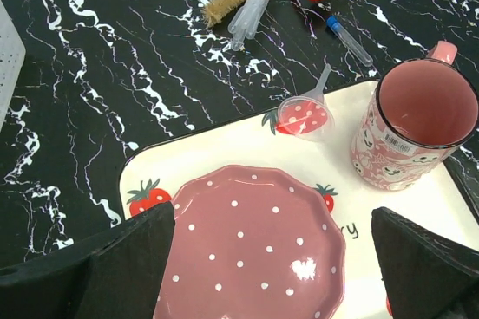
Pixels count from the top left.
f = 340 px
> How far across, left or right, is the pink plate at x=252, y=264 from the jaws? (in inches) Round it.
Centering the tool tip on the pink plate at x=252, y=264 calls for a sideways translation of 1 in left.
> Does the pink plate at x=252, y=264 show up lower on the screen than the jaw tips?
Yes.
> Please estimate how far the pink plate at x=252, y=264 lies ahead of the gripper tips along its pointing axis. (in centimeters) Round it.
The gripper's remaining advance to be level with the pink plate at x=252, y=264 is 6 cm.
